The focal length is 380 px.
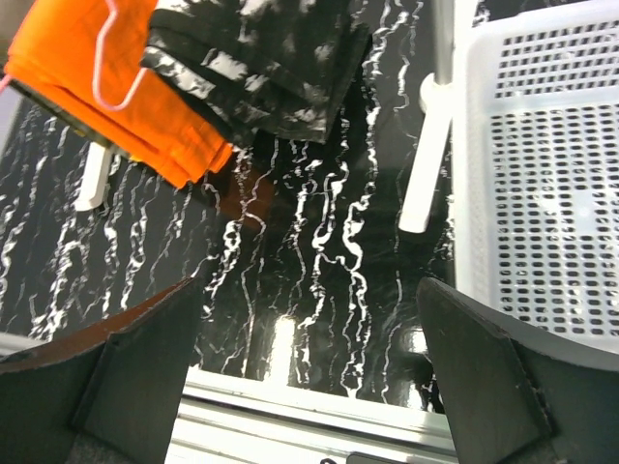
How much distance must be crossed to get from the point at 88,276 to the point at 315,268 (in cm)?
36.9

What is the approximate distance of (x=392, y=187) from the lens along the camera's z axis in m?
0.477

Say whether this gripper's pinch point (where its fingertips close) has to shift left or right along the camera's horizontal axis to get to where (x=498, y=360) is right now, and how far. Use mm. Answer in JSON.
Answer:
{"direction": "right", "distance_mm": 43}

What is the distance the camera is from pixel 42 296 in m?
0.603

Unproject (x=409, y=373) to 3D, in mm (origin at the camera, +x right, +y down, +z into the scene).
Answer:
(106, 151, 415)

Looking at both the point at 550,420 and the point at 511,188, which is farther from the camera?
the point at 511,188

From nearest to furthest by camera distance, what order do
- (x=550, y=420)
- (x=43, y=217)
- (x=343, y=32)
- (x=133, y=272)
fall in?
1. (x=550, y=420)
2. (x=343, y=32)
3. (x=133, y=272)
4. (x=43, y=217)

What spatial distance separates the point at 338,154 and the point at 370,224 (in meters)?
0.111

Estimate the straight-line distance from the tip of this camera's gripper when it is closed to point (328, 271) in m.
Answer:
0.325

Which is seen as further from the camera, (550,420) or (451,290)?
(451,290)

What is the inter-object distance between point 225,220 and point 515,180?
0.373m

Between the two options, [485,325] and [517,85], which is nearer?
[485,325]

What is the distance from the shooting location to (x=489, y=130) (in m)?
0.449

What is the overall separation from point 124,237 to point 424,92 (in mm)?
482

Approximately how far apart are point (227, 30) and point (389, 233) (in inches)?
10.96

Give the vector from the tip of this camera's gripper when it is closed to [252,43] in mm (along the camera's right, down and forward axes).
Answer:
(-57, -206, 213)

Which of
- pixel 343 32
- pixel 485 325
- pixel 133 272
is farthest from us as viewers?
pixel 133 272

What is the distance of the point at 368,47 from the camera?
0.544 m

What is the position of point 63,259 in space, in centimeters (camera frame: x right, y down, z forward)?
(-40.7, 3.8, 61.0)

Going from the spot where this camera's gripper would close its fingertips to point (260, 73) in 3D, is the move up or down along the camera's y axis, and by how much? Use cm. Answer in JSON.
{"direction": "up", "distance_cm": 18.6}

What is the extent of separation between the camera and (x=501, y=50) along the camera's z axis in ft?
1.287

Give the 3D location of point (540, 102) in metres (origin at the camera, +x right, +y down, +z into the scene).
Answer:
(0.264, -0.155, 0.436)

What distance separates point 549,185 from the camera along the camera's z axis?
414 millimetres

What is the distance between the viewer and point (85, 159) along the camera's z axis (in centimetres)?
65.6

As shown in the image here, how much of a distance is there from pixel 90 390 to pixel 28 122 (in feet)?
2.855

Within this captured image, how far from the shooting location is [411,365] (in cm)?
41.6

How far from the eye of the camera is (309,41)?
0.414 metres
